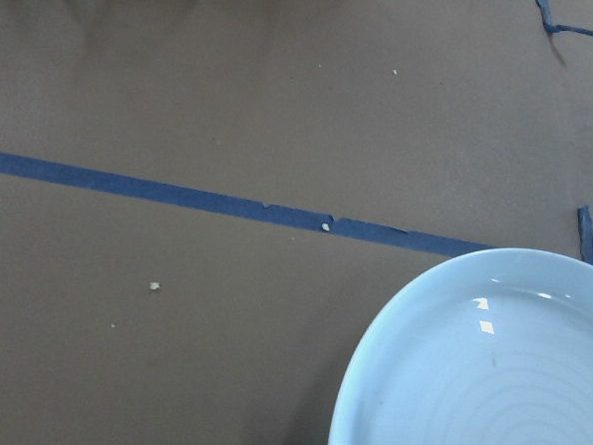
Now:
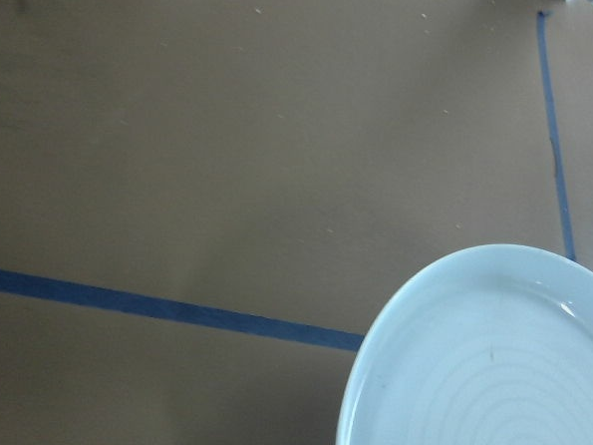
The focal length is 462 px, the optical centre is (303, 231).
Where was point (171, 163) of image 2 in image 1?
out of view
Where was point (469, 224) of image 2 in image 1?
out of view
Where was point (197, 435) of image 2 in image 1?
out of view
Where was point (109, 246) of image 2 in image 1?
out of view
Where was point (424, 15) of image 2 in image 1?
out of view
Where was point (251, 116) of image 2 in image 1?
out of view
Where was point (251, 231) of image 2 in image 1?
out of view
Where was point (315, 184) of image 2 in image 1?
out of view
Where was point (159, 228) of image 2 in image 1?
out of view
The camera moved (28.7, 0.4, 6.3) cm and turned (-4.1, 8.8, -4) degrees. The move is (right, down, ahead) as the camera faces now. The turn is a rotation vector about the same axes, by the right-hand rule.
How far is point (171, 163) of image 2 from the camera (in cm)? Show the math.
Same point in image 1: out of view, so can't triangulate
Depth by eye ~ 25.3 cm
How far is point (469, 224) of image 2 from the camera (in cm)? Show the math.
Same point in image 1: out of view, so can't triangulate
Depth by eye ~ 31.9 cm
